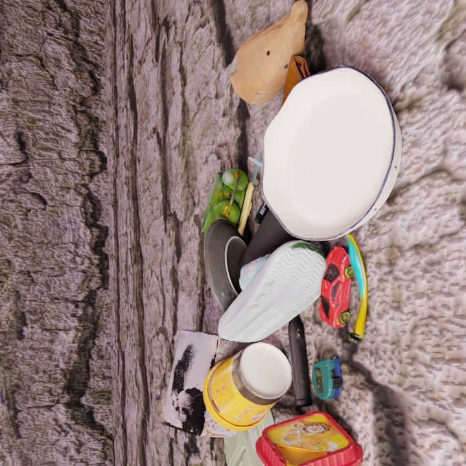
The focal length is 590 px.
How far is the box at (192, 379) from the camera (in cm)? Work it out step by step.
Opposite edges: (200, 331), (200, 436)
Actual size across the line of sight ≈ 19.7 cm
Size in pixels = 436 - 331 = 105 px
Distance from the camera = focal length * actual size / size in pixels = 590 * 19.7 / 105 = 110.7 cm
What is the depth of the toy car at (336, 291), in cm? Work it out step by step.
Opposite edges: (339, 246), (333, 327)
Actual size across the line of sight ≈ 10.6 cm
Size in pixels = sqrt((339 - 333)^2 + (327 - 246)^2) = 81 px
Distance from the camera = focal length * actual size / size in pixels = 590 * 10.6 / 81 = 77.2 cm
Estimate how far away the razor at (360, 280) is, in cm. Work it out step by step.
Opposite edges: (354, 237), (356, 343)
Actual size across the line of sight ≈ 12.9 cm
Size in pixels = sqrt((356 - 354)^2 + (343 - 237)^2) = 106 px
Distance from the camera = focal length * actual size / size in pixels = 590 * 12.9 / 106 = 71.8 cm
